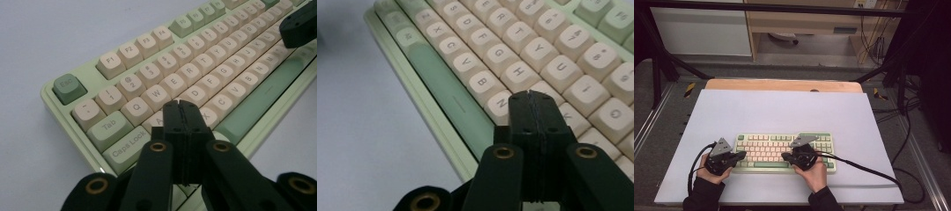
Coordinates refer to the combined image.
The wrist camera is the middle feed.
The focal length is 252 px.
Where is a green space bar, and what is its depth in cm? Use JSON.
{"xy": [447, 96], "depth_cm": 14.4}
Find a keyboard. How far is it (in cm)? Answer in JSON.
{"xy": [539, 44], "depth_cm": 14.9}
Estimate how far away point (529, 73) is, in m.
0.141
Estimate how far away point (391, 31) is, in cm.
18.4
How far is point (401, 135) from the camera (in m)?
0.168
